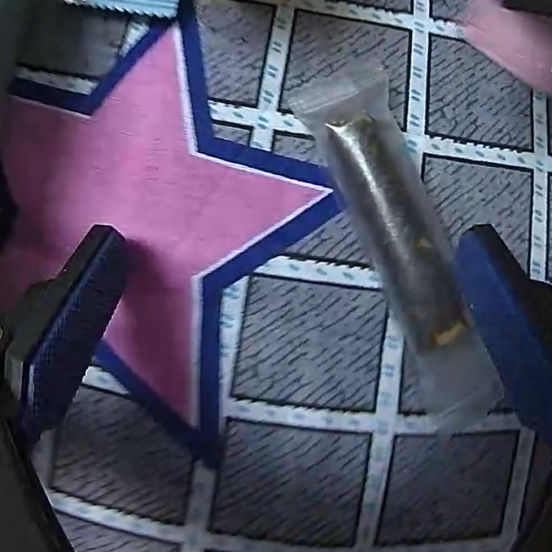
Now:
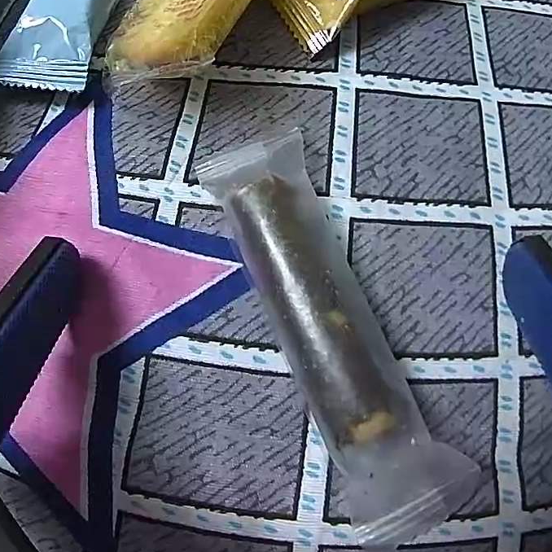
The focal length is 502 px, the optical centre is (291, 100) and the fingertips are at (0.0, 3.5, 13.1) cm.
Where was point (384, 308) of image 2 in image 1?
[448, 234]
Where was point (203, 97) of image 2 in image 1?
[290, 26]
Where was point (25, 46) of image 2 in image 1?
out of view
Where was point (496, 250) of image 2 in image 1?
[534, 191]
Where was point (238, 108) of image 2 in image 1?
[324, 40]
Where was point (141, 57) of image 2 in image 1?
out of view
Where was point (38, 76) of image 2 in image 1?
out of view
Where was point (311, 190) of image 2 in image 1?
[396, 128]
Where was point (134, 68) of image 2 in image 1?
out of view
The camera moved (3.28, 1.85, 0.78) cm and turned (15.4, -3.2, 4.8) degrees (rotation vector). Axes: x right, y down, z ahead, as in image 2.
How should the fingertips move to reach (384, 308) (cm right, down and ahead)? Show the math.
Match in image 1: (448, 234)
Lens distortion: significant, but it mostly cancels in the depth
With the camera's turn undone = (448, 234) rotated by (-15.4, 3.2, -4.8) degrees = (518, 381)
Disparity in x = 518 - 384 = 134 px
Pixels from centre = 518 - 291 = 227 px
Depth = (focal length * move right - pixels from centre * move ahead) / disparity = (502 * 3.28 - 227 * 0.78) / 134 = (1646.56 - 177.06) / 134 = 1469.5 / 134 = 11.0 cm
Right of the camera: about 2.2 cm
Down from the camera: about 4.9 cm
From the fingertips = (right, down, depth) - fingertips = (2.2, 4.9, 11.0) - (0.0, 3.5, 13.1) = (2.2, 1.4, -2.1) cm
Would closing now pinch that exact spot? maybe
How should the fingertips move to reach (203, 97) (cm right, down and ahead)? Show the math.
Match in image 1: (290, 26)
Lens distortion: small
With the camera's turn undone = (290, 26) rotated by (-15.4, 3.2, -4.8) degrees = (318, 161)
Disparity in x = 318 - 203 = 115 px
Pixels from centre = 318 - 291 = 27 px
Depth = (focal length * move right - pixels from centre * move ahead) / disparity = (502 * 3.28 - 27 * 0.78) / 115 = (1646.56 - 21.06) / 115 = 1625.5 / 115 = 14.1 cm
Right of the camera = (x - centre x) * depth / focal length = (203 - 291) * 14.1 / 502 = -2.5 cm
Down from the camera = (y - centre y) * depth / focal length = (97 - 100) * 14.1 / 502 = -0.1 cm
From the fingertips = (right, down, depth) - fingertips = (-2.5, -0.1, 14.1) - (0.0, 3.5, 13.1) = (-2.5, -3.6, 1.0) cm
Would closing now pinch that exact spot? no
